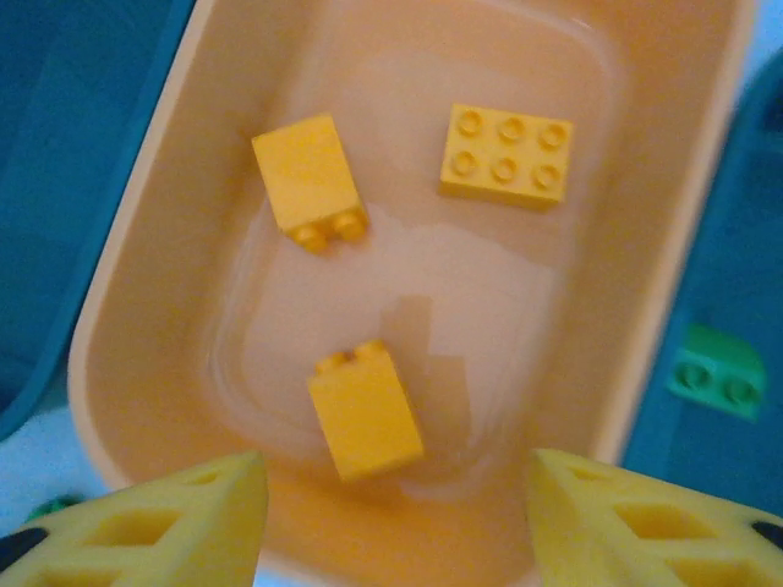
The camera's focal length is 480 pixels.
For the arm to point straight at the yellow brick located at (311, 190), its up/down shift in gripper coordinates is 29 mm up.
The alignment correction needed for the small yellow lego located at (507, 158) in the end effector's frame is 45 mm right and 38 mm up.
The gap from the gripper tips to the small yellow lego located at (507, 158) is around 135 mm.
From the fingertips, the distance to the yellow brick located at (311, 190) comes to 115 mm.
